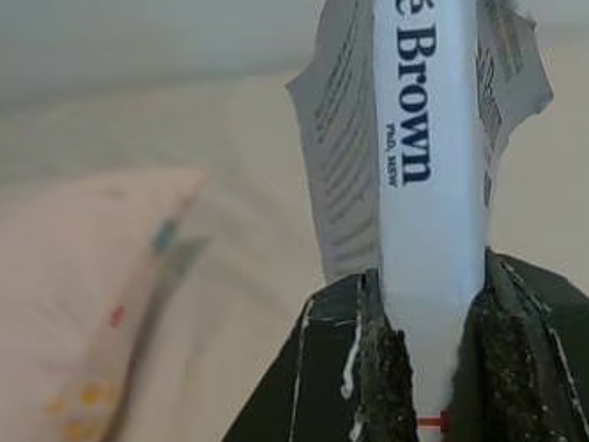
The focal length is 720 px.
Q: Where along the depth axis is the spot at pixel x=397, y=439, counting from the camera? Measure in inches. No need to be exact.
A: The spot at pixel x=397, y=439 sits about 3 inches away.
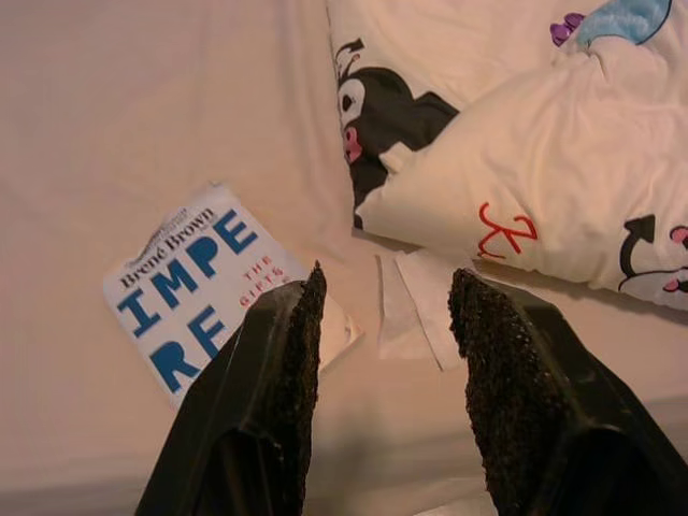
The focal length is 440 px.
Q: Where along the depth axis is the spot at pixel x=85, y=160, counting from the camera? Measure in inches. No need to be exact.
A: The spot at pixel x=85, y=160 sits about 19 inches away.
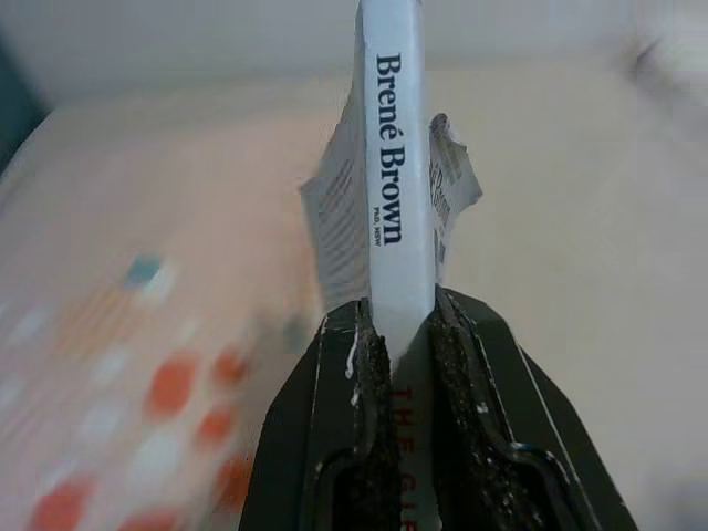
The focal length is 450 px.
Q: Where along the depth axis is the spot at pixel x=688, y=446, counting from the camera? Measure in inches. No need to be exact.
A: The spot at pixel x=688, y=446 sits about 15 inches away.
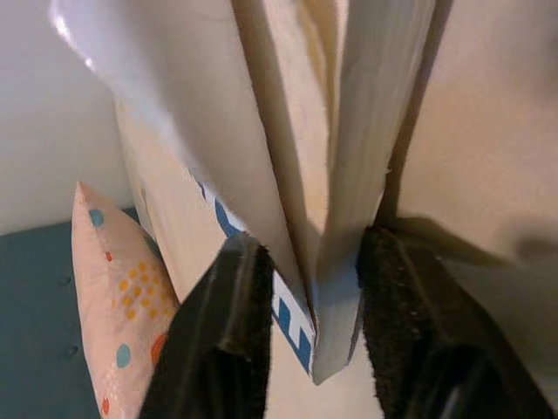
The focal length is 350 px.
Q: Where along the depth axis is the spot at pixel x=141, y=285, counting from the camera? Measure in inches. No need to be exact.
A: The spot at pixel x=141, y=285 sits about 22 inches away.
